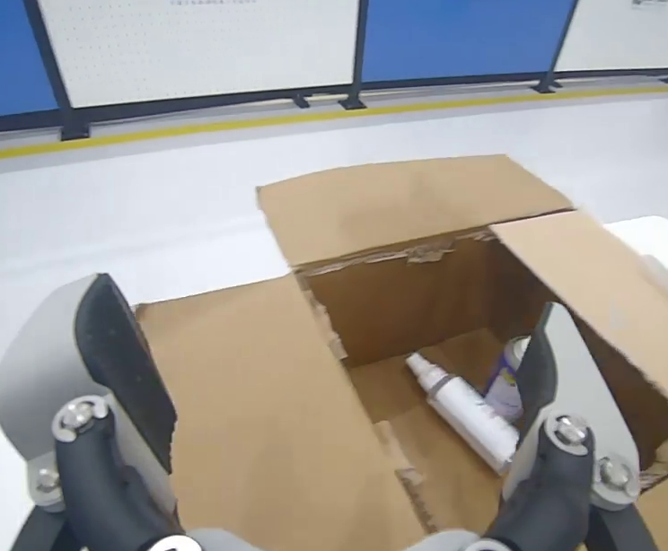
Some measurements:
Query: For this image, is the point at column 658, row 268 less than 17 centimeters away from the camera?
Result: no
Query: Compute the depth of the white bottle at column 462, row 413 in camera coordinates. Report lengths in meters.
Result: 0.380 meters
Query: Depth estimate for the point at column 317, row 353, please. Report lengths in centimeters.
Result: 28.2 centimeters
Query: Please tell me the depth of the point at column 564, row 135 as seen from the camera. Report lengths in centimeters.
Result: 240.9 centimeters
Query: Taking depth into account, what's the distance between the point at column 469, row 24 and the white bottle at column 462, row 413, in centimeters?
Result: 263.6 centimeters
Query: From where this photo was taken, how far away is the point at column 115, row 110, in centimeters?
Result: 212.2 centimeters
